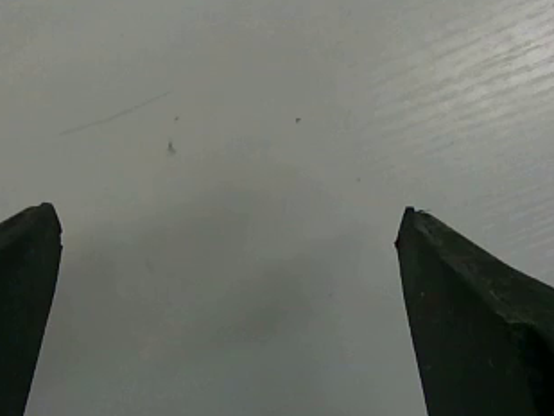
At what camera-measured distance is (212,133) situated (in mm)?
219

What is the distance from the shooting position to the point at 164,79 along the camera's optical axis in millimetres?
220

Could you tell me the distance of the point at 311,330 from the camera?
0.720ft

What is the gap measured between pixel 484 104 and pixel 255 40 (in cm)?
7.3

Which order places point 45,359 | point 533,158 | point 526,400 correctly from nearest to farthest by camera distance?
point 526,400 < point 533,158 < point 45,359

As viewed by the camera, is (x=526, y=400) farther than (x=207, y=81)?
No

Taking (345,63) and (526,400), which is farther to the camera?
(345,63)

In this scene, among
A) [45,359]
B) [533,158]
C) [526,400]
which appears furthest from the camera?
[45,359]

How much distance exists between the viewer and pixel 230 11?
21.6cm

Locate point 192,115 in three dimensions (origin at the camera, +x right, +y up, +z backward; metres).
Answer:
(-0.027, 0.029, -0.219)

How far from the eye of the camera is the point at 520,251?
0.693ft

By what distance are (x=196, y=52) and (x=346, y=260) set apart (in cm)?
8.0

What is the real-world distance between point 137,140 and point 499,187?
112 mm

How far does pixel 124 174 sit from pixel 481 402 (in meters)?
0.149

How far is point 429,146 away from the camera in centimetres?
21.2

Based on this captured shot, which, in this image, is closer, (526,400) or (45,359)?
(526,400)

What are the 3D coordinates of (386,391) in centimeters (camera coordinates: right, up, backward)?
(3.3, -5.5, -21.8)

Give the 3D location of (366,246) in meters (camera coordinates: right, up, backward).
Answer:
(0.027, -0.011, -0.216)

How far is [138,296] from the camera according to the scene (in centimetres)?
22.5

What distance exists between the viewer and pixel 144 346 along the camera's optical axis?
0.740 ft

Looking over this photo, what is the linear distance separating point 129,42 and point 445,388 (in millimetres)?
151

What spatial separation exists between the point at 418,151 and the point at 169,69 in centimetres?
8.2

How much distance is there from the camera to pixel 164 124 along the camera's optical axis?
0.221 meters
